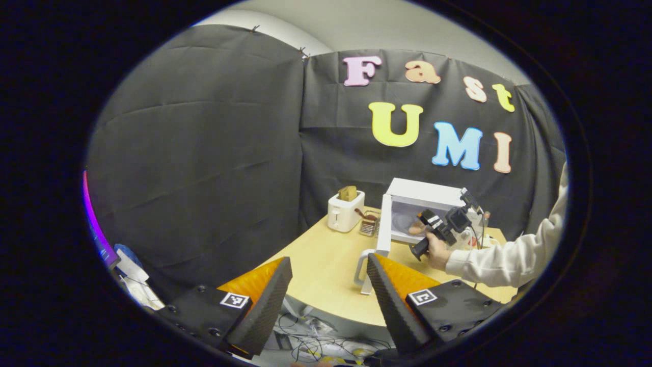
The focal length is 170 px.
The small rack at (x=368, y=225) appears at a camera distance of 75.4 cm.
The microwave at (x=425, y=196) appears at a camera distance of 61.0 cm.
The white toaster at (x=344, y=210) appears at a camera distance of 74.5 cm.
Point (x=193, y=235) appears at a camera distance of 58.2 cm.
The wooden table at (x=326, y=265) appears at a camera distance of 56.4 cm.
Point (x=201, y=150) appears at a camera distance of 58.8 cm.
